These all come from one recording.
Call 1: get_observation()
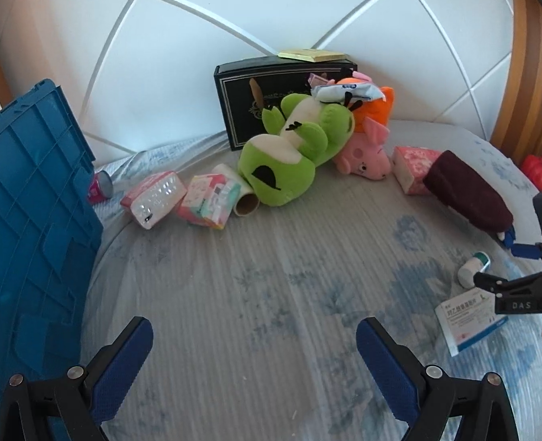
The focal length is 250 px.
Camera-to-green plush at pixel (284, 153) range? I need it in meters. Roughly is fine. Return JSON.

{"estimate_m": 0.34}

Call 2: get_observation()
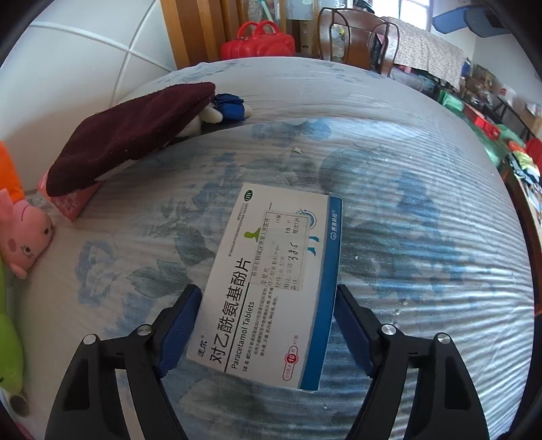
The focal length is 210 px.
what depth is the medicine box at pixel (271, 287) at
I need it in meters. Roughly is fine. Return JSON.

{"estimate_m": 0.11}

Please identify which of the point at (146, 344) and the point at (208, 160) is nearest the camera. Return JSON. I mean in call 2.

{"estimate": "point at (146, 344)"}

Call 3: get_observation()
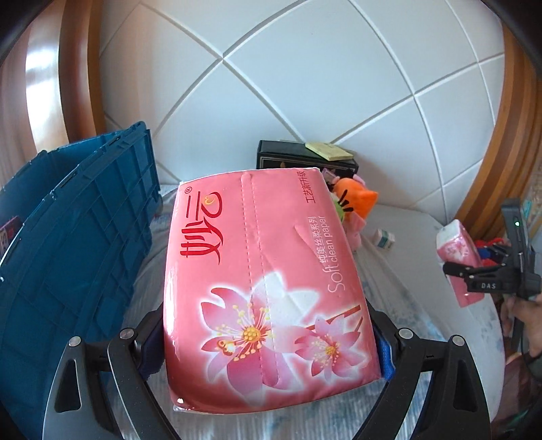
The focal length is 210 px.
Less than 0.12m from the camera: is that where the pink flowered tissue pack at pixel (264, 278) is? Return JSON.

{"estimate": true}

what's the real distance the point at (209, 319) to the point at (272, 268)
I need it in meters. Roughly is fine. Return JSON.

{"estimate_m": 0.04}

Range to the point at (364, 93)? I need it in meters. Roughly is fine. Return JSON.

{"estimate_m": 0.48}

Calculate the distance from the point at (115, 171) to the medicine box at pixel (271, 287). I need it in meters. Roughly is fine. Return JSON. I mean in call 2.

{"estimate_m": 0.16}

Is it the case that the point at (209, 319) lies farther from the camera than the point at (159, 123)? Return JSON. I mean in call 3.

{"estimate": false}

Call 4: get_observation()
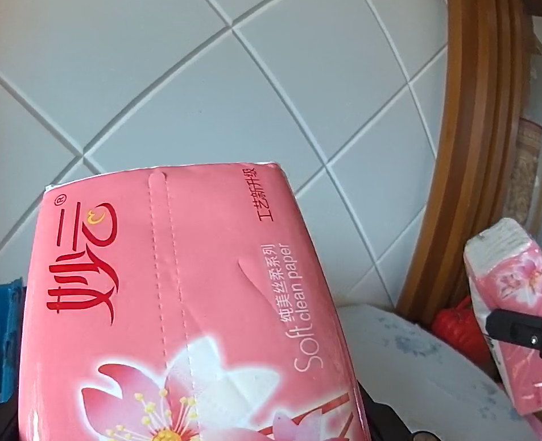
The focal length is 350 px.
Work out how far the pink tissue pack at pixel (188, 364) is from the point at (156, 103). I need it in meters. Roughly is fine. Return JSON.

{"estimate_m": 0.69}

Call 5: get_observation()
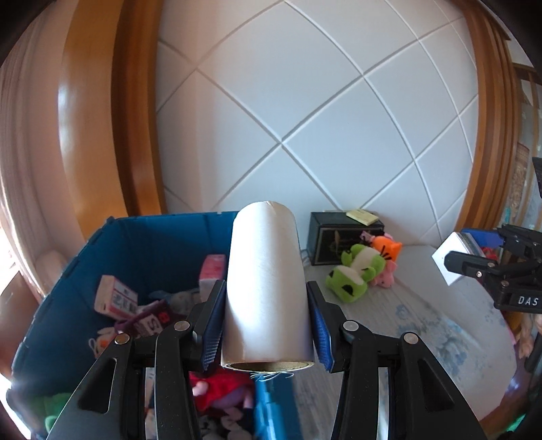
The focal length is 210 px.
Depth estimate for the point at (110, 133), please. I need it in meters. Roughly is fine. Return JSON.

{"estimate_m": 0.47}

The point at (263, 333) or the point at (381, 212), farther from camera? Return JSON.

{"estimate": "point at (381, 212)"}

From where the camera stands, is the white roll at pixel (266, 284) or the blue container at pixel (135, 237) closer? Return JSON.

{"estimate": "white roll"}

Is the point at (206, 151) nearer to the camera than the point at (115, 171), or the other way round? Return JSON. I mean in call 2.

{"estimate": "point at (115, 171)"}

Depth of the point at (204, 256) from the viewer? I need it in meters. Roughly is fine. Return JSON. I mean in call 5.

{"estimate_m": 0.55}

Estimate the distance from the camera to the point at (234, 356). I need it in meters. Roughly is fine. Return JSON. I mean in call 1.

{"estimate_m": 0.25}

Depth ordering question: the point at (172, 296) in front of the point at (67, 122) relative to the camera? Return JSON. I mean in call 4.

{"estimate": true}

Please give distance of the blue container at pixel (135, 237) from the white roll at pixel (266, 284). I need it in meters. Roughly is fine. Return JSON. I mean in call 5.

{"estimate_m": 0.55}

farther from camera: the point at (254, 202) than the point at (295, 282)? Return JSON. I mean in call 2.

{"estimate": true}

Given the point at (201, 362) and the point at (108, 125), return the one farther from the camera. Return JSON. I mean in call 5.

{"estimate": "point at (108, 125)"}

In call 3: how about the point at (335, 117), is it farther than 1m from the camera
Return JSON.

{"estimate": false}

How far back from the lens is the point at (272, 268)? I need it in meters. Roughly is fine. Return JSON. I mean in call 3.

{"estimate_m": 0.09}

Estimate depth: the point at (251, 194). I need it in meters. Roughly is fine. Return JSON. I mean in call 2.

{"estimate_m": 0.15}

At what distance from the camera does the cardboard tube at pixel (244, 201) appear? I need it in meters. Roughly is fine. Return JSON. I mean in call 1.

{"estimate_m": 0.40}

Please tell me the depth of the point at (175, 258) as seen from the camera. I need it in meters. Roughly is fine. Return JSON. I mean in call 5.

{"estimate_m": 0.54}

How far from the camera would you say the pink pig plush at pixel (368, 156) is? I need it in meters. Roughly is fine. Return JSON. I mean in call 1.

{"estimate_m": 0.40}

